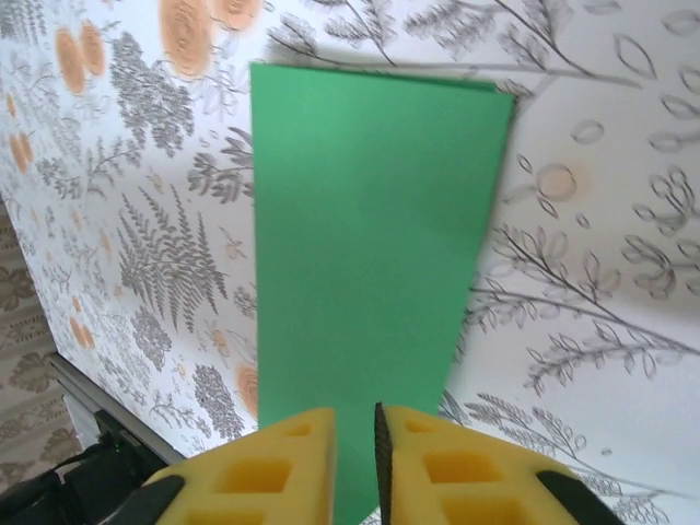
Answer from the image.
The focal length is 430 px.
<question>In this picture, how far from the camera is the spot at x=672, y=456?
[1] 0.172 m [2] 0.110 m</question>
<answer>2</answer>
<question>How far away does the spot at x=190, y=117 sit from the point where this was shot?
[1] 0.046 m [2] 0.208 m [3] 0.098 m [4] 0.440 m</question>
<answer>2</answer>
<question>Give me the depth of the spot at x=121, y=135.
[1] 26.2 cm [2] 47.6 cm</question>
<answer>1</answer>
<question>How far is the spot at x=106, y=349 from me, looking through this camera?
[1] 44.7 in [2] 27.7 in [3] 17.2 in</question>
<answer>3</answer>
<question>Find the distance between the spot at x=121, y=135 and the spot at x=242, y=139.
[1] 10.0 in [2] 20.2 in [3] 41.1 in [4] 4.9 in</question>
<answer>4</answer>
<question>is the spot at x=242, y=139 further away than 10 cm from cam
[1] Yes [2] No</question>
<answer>1</answer>
